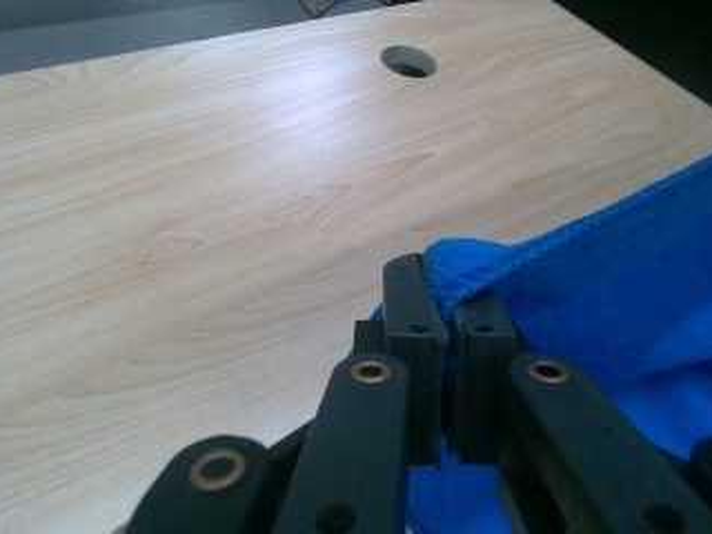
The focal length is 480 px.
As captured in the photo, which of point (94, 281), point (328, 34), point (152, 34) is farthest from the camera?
point (152, 34)

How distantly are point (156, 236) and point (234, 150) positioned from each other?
83mm

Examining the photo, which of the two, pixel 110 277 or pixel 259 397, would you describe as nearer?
pixel 259 397

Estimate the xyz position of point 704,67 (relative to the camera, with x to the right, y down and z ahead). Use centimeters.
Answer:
(40.2, -23.0, 53.3)

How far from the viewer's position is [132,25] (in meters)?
1.364

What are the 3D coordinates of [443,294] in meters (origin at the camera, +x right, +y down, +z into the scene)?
(0.018, 0.006, 0.097)

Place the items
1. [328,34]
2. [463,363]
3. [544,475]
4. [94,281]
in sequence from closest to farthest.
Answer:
[544,475] → [463,363] → [94,281] → [328,34]

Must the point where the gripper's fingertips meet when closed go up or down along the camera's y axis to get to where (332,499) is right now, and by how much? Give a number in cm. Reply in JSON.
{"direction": "down", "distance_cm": 1.8}

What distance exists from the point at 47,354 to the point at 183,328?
58mm

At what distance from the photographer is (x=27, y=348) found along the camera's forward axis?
0.725ft

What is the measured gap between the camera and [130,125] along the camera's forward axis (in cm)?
31.5

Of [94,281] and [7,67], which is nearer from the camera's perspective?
[94,281]

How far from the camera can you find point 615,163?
1.222 ft

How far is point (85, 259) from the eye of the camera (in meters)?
0.252

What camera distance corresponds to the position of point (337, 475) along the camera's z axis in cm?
5.3

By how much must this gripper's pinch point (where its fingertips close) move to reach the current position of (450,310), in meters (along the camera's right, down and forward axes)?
(0.003, 0.002, -0.020)

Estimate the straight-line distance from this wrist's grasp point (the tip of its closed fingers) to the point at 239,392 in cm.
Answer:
14.0

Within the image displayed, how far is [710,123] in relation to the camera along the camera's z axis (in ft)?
1.427

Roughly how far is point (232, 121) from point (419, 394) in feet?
0.973

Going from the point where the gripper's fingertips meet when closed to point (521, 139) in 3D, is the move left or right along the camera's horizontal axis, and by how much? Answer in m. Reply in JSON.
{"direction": "right", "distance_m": 0.115}

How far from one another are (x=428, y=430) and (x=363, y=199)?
9.44 inches

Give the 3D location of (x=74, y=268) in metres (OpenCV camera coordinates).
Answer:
(-0.142, 0.001, 0.248)

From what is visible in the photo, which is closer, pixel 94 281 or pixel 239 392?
pixel 239 392

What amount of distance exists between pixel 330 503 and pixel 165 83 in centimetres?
36.0

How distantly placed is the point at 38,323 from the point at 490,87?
0.367 metres

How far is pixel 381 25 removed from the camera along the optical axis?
44.4 centimetres

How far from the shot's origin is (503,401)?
0.239ft
